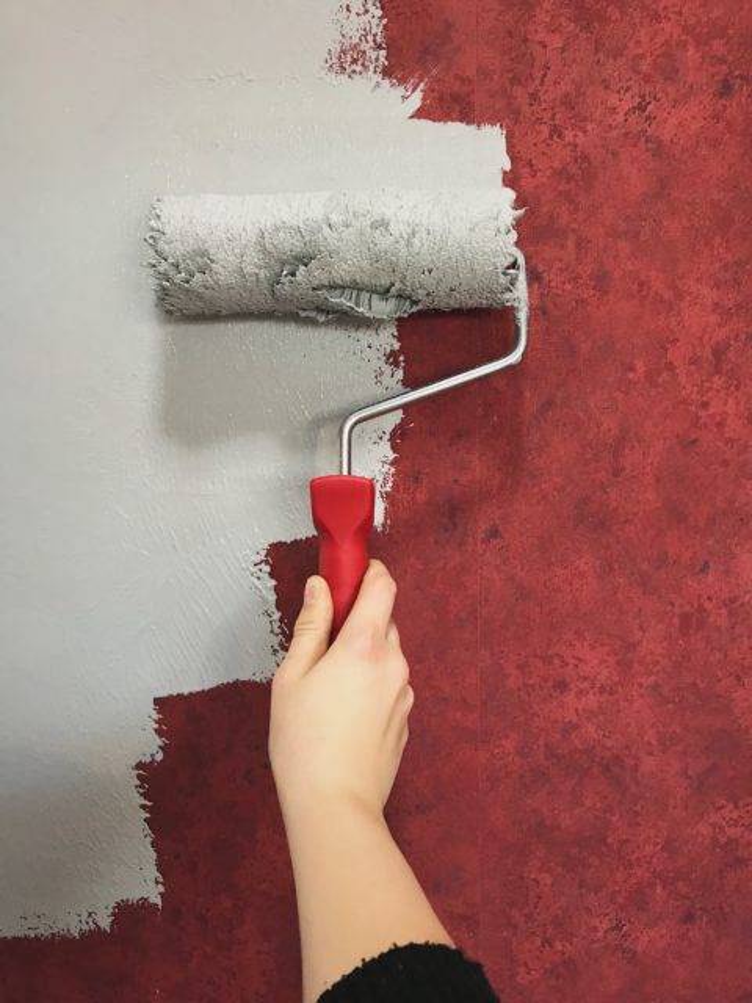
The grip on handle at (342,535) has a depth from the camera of 0.594 m.
